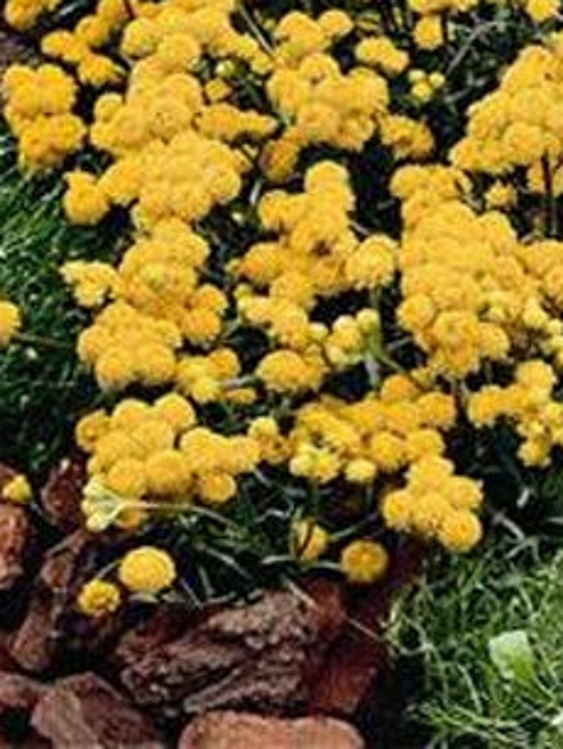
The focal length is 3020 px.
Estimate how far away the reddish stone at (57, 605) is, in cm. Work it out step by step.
Endpoints: (84, 530), (30, 673)
Real size ≈ 21.2 cm
Size in the image = √((84 − 30)² + (673 − 530)²) = 153 px
Distance from the camera = focal length × real size ÷ size in the image = 3020 × 21.2 ÷ 153 = 418.5 cm
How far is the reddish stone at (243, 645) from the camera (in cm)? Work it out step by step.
Endpoints: (114, 655), (343, 621)
Real size ≈ 31.2 cm
Size in the image = √((343 − 114)² + (655 − 621)²) = 232 px
Distance from the camera = focal length × real size ÷ size in the image = 3020 × 31.2 ÷ 232 = 406.1 cm
